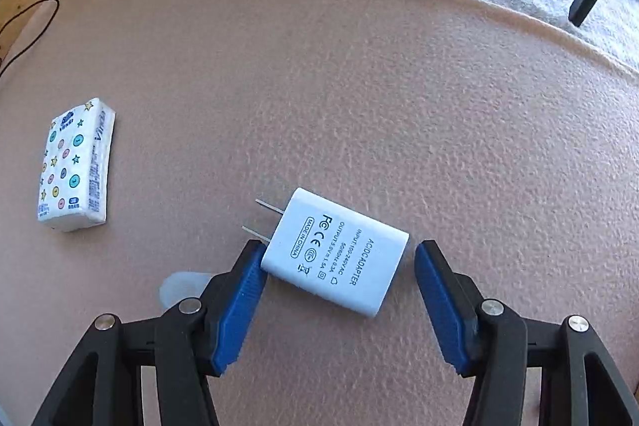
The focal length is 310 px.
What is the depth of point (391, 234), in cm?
11.2
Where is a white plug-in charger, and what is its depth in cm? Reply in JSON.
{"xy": [337, 253], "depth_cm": 11.1}
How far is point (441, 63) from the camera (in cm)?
16.3
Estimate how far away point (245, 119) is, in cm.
16.0
